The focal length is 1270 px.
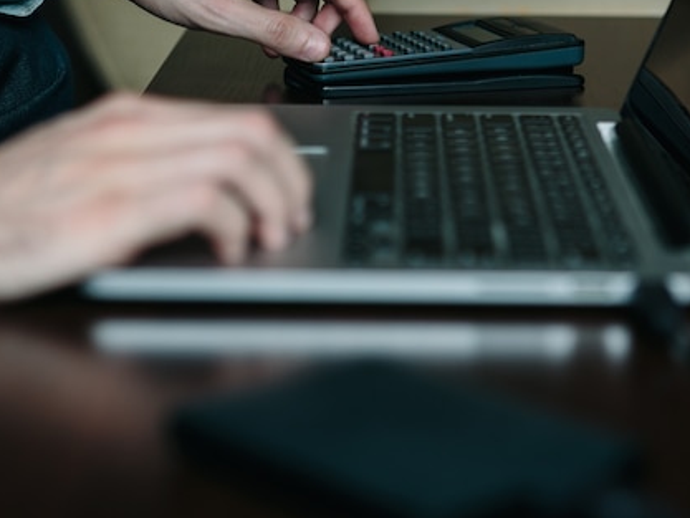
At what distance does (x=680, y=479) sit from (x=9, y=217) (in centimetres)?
31

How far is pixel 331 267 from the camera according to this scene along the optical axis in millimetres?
597

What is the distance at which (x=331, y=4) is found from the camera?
1.14 m

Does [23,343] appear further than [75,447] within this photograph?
Yes

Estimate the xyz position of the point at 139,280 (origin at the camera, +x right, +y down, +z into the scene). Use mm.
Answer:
(-97, 10, 594)

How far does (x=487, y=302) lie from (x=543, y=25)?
66 cm

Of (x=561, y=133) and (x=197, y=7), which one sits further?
(x=197, y=7)

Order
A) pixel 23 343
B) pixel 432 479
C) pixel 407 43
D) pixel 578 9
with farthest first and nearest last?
pixel 578 9, pixel 407 43, pixel 23 343, pixel 432 479

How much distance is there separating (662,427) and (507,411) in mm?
85

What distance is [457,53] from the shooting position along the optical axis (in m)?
1.07

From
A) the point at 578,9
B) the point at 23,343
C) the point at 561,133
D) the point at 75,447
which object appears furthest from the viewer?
the point at 578,9

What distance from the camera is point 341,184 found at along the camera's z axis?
2.39 feet

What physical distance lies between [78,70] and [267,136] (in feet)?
5.79

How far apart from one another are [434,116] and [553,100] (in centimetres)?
22

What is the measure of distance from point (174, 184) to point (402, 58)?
0.51 meters

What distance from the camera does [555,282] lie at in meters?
0.59

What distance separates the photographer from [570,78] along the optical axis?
3.64ft

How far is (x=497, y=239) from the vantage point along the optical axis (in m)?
0.62

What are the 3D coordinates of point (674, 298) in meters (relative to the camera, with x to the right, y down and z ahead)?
(0.16, 0.02, 0.60)

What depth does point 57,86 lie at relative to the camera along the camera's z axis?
53.7 inches

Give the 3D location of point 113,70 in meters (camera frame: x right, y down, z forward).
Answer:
(-0.42, -0.35, 2.31)

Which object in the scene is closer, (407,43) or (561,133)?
(561,133)

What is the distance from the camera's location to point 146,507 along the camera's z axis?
438mm
